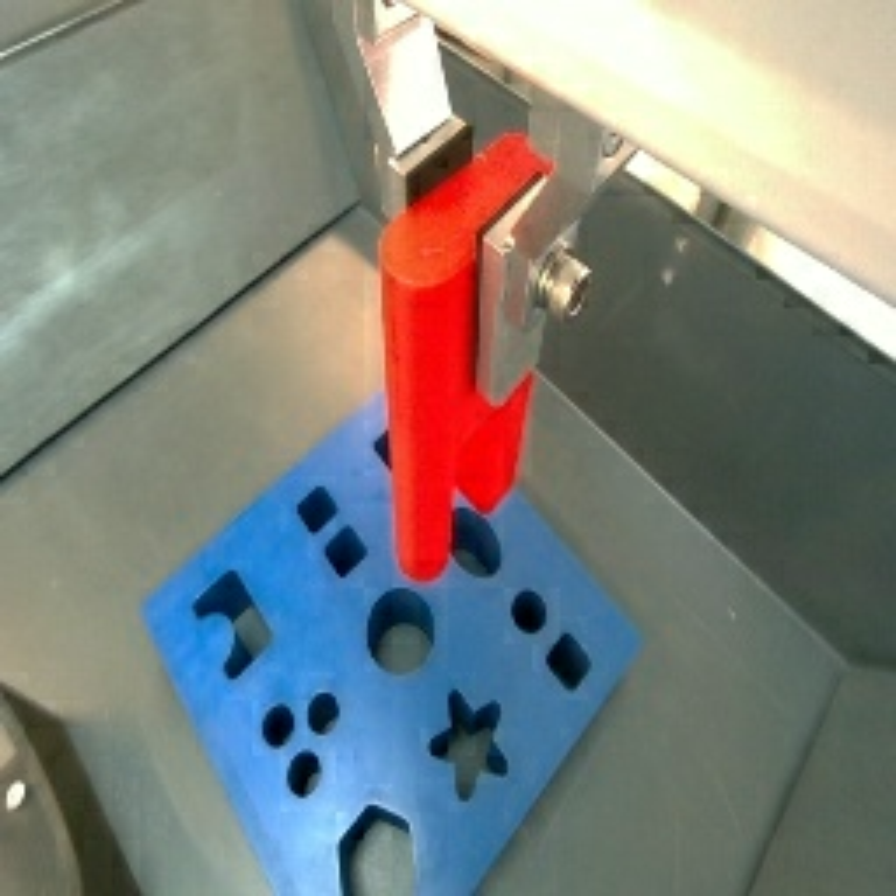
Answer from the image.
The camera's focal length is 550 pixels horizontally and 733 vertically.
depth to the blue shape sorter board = 32.7 cm.
